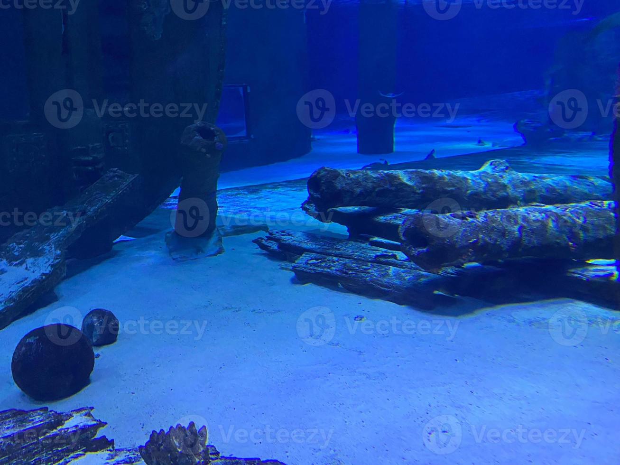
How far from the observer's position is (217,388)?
2.95 m

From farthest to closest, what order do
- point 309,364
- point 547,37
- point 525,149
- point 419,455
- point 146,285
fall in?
1. point 547,37
2. point 525,149
3. point 146,285
4. point 309,364
5. point 419,455

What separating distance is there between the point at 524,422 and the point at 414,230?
1.81 metres

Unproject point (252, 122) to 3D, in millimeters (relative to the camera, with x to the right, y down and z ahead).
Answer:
(-2220, -4231, 16219)

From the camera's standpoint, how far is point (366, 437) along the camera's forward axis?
7.68ft

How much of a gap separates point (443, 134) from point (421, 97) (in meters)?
8.15

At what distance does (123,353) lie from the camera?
3574 mm

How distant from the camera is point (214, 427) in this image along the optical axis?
8.30 feet

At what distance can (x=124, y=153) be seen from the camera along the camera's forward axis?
239 inches

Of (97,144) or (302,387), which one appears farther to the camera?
(97,144)

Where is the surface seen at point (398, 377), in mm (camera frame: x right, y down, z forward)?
(611, 1007, 2928)

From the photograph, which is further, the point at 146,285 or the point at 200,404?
the point at 146,285

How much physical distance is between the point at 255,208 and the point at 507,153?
38.2 ft

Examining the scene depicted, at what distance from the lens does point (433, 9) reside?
31.2m

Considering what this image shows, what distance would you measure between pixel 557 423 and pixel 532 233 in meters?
2.10

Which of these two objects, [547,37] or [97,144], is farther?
[547,37]

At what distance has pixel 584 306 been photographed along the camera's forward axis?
382 centimetres

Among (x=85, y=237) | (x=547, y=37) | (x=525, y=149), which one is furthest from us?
(x=547, y=37)

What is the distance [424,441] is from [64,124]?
5.29 m

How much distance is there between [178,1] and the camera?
596 cm

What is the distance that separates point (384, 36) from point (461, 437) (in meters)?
17.1

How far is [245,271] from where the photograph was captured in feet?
17.6

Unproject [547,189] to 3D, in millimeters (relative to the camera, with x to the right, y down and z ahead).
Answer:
(3401, -614, 6051)
